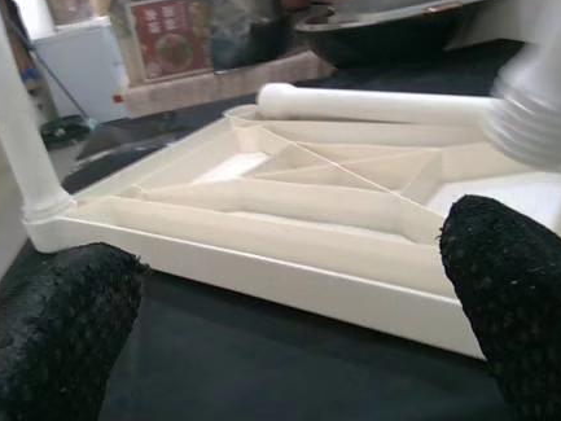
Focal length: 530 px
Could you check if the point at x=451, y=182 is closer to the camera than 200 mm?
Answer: no
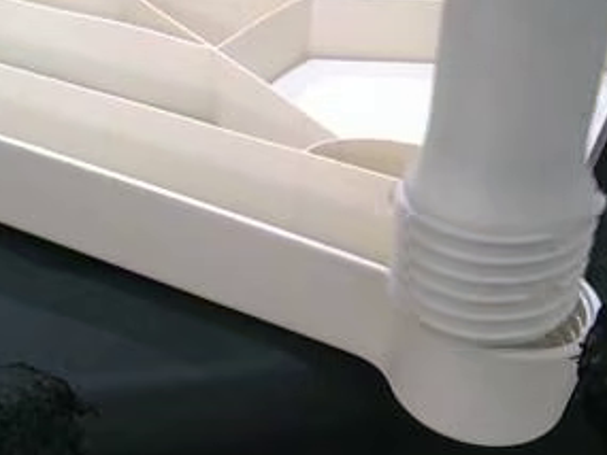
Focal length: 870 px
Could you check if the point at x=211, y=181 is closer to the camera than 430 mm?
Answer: yes
